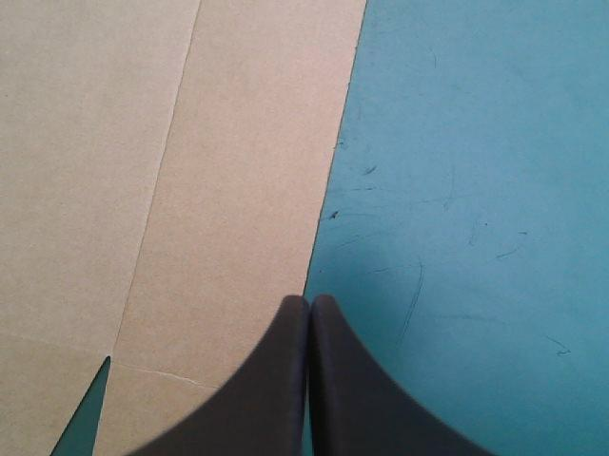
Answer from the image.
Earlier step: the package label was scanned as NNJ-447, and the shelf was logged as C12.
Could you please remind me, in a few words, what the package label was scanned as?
It was NNJ-447.

The surface at (305, 125) is how far from the box @ (190, 142)?
about 6.8 cm

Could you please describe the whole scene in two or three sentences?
A flat piece of brown cardboard with creases and a slit covers the left side of the view, next to a teal surface with dark scuffs and scratches on the right. A dark, pointed shape, which looks like the gripper's fingers, comes in from the bottom edge. No other separate objects are plainly visible.

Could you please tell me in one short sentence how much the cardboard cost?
I'm afraid the photo can't tell me what the cardboard cost.

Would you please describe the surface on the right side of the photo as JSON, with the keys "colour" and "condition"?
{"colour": "teal", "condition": "scuffed and scratched"}

